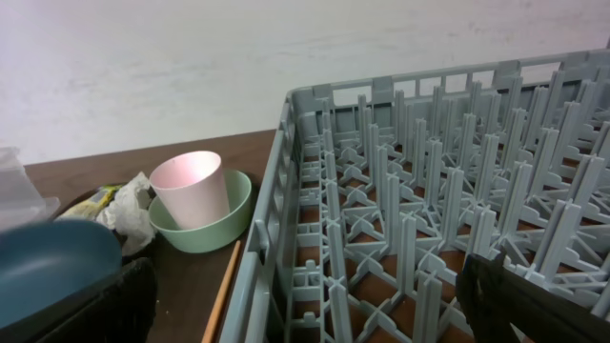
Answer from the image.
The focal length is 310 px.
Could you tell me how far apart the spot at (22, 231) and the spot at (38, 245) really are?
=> Around 22 millimetres.
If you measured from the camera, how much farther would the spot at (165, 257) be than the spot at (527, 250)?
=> Around 77 millimetres.
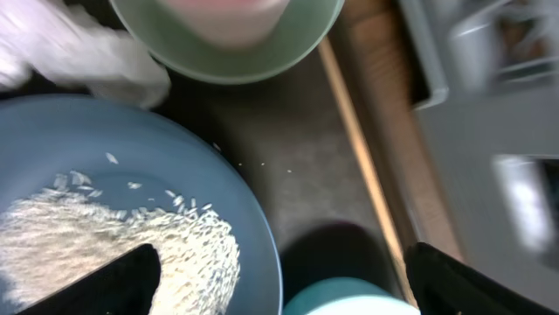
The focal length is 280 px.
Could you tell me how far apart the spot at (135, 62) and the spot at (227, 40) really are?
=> Around 48 millimetres.
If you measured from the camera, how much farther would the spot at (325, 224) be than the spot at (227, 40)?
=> Around 47 millimetres.
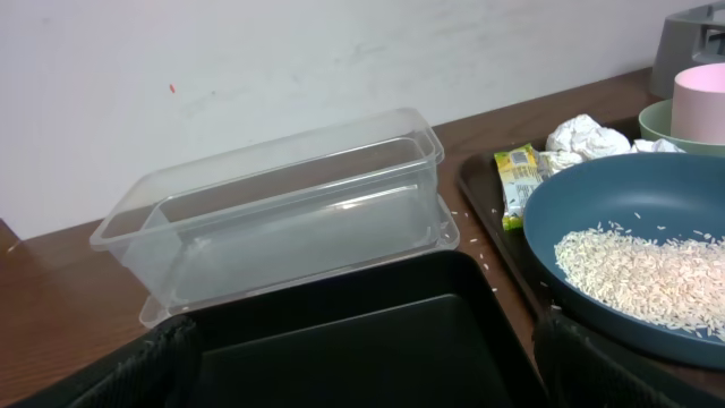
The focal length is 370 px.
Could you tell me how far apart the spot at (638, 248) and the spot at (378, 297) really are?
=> Around 218 millimetres.
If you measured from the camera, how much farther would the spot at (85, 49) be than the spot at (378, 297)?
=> Around 201 millimetres.
